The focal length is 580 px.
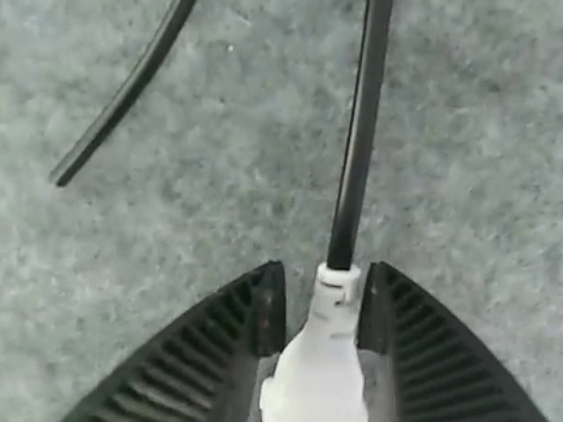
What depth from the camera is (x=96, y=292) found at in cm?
13.5

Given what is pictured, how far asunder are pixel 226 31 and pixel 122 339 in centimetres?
7.3

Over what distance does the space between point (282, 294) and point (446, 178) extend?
0.05 meters

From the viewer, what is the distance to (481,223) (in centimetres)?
14.0

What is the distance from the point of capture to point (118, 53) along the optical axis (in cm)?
12.5

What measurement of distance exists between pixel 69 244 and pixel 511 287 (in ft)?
0.35

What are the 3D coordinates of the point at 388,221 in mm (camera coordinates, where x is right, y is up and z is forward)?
(26, -3, 138)

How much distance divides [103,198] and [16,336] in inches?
1.44

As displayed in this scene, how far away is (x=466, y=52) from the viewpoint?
131 millimetres

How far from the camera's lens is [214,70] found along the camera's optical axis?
0.418 feet

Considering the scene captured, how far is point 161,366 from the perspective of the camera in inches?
3.83

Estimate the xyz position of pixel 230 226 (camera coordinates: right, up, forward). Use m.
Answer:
(-0.012, -0.004, 0.135)

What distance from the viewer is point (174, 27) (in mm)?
124

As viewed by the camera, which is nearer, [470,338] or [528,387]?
[470,338]

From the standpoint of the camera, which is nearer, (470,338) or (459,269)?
(470,338)

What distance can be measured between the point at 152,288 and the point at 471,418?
7.7 centimetres

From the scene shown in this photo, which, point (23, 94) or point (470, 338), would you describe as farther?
point (23, 94)

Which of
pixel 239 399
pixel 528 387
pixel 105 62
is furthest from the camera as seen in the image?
pixel 528 387

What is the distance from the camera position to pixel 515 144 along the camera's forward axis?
137mm

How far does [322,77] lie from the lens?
5.10 inches

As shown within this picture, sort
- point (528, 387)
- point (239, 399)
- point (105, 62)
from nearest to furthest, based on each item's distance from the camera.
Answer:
point (239, 399)
point (105, 62)
point (528, 387)

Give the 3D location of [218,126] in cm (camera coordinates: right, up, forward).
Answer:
(-1.4, 1.9, 13.0)
